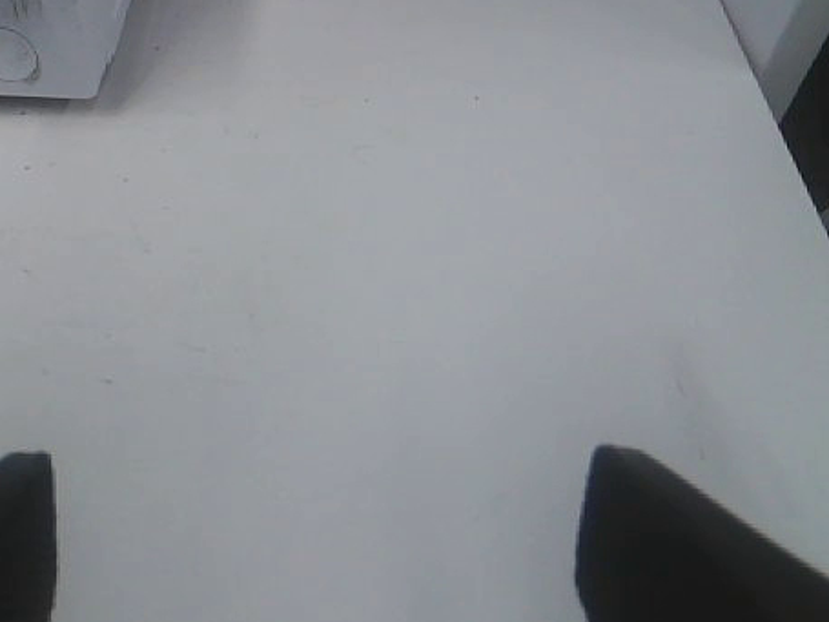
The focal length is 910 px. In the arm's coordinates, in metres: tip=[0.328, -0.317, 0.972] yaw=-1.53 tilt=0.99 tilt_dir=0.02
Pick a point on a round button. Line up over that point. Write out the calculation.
Round button: pixel (6, 51)
Going straight down, the gripper lands: below the image
Gap right in the image ≈ -0.153 m
Gap up in the image ≈ 0.342 m
Image right, in the arm's axes = (cos(yaw), sin(yaw)) = (cos(-1.53), sin(-1.53)) = (0.041, -0.999)
Image up, in the arm's axes = (-sin(yaw), cos(yaw)) = (0.999, 0.041)
Move = gap right × image right + gap up × image up = -0.153 × (0.041, -0.999) + 0.342 × (0.999, 0.041) = (0.335, 0.167) m
New position = tip + move = (0.328, -0.317) + (0.335, 0.167) = (0.663, -0.150) m
Distance to move = √(0.335² + 0.167²) = 0.374 m
Lined up to begin with (within 0.02 m)? 0.374 ≥ 0.02, so no
